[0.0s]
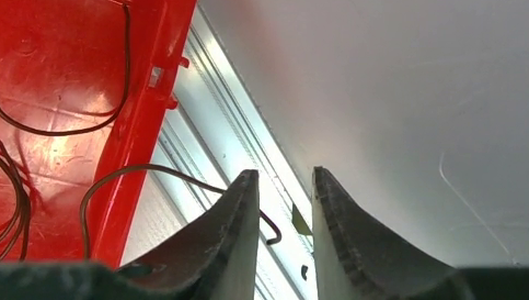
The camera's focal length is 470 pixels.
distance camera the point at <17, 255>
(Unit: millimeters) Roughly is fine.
approx. 229 millimeters
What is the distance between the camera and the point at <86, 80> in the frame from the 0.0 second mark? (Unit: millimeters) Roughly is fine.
approx. 220 millimeters
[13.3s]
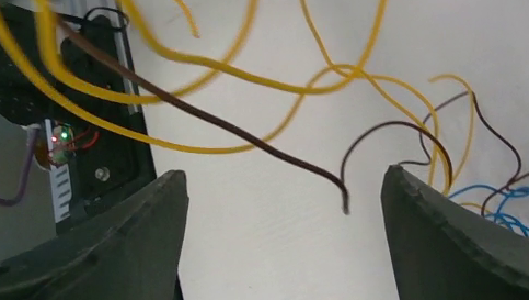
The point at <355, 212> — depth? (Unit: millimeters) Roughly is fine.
approx. 345 millimeters
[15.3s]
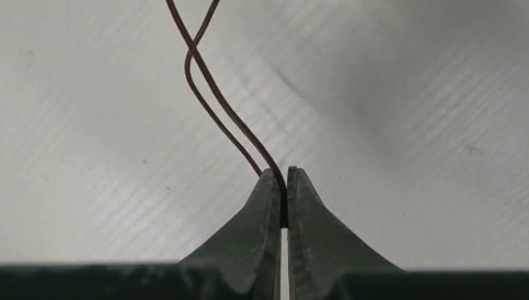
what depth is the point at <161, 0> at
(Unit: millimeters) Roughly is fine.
approx. 206 millimeters
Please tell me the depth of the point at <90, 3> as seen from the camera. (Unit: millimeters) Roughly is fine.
approx. 215 millimeters
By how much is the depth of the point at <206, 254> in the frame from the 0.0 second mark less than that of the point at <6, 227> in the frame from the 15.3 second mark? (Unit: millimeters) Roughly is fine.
193 millimeters
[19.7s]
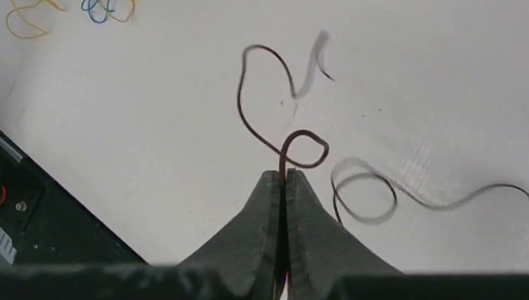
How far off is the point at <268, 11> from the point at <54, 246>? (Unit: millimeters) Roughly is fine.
approx. 401 millimeters
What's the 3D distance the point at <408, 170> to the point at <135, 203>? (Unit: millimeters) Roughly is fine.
approx. 320 millimeters
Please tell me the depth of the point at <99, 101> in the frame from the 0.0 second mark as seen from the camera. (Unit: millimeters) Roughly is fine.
approx. 223 millimeters
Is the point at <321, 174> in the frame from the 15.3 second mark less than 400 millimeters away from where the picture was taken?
yes
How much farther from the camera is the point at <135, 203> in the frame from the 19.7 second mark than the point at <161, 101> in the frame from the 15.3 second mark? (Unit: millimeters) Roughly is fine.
341 millimeters
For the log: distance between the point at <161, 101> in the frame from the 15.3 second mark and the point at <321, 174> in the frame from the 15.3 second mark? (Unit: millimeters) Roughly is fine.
approx. 83 millimeters
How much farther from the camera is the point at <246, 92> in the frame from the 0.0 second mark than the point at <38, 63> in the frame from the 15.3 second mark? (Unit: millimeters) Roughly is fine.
55 millimeters
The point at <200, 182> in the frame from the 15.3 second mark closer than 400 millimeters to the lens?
yes
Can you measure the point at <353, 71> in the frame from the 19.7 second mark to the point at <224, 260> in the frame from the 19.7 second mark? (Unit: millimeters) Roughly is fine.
approx. 395 millimeters
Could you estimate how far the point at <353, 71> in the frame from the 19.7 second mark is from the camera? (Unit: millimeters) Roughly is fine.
approx. 451 millimeters
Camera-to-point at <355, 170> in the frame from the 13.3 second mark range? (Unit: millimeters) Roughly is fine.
approx. 351 millimeters
